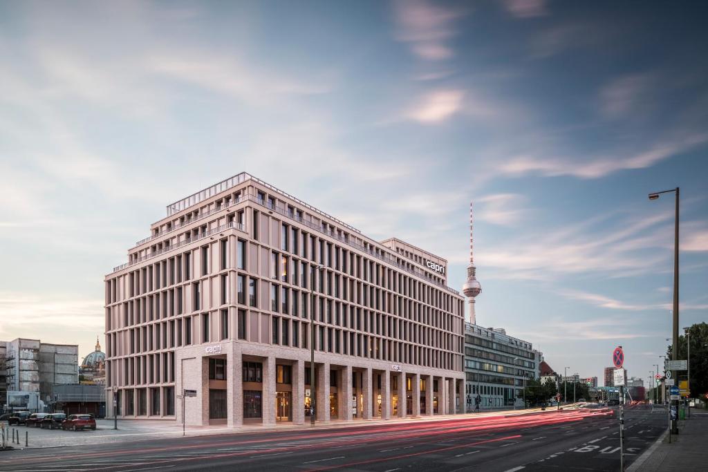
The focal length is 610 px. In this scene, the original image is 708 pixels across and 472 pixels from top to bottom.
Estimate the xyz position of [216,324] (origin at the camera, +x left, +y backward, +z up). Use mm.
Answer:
(14177, -62750, -9142)

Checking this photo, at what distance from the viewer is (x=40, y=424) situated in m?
63.6

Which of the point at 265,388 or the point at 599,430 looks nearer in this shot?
the point at 599,430

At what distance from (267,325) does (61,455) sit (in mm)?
37829

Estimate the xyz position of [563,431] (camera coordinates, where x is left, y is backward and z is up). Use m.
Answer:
(-15.89, -46.00, -14.82)

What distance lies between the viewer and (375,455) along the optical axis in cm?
2609

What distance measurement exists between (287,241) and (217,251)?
390 inches

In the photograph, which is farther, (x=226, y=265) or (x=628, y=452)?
(x=226, y=265)

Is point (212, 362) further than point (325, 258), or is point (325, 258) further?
point (325, 258)

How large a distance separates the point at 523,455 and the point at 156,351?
56.9m

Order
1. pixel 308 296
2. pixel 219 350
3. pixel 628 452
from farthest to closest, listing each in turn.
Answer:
pixel 308 296 > pixel 219 350 > pixel 628 452

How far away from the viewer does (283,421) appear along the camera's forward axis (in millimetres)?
70250

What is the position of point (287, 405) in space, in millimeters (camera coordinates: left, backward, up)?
(7819, -71188, -19851)

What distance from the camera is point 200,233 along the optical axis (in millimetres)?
72562

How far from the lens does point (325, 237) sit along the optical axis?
77750mm

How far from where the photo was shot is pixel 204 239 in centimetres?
6631

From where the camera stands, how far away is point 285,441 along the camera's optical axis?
35656 millimetres

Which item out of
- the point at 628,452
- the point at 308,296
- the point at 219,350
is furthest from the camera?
the point at 308,296

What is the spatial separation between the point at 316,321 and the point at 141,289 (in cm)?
2361

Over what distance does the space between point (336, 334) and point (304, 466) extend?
5752cm

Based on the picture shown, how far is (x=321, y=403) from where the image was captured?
74.3m

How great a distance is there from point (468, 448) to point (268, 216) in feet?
142

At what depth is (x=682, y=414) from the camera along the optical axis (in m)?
62.7
